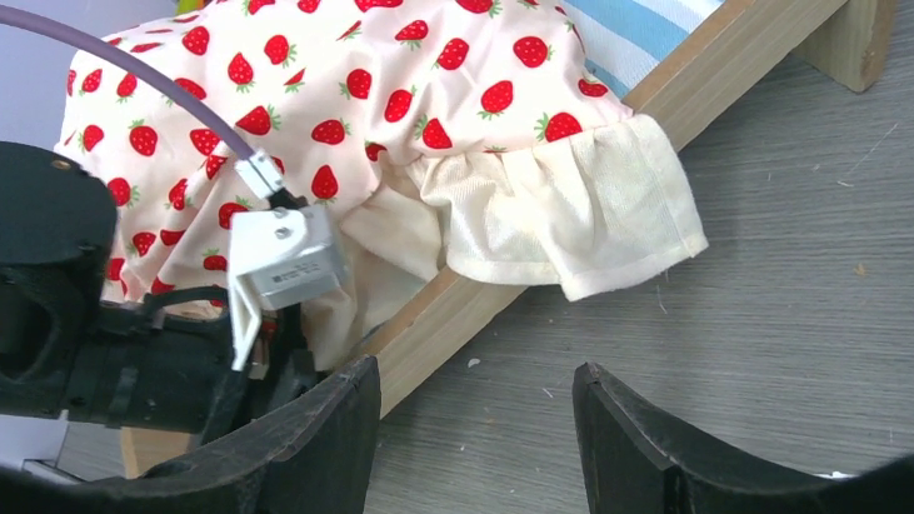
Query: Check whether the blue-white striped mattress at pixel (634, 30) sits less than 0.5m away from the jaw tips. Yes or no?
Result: Yes.
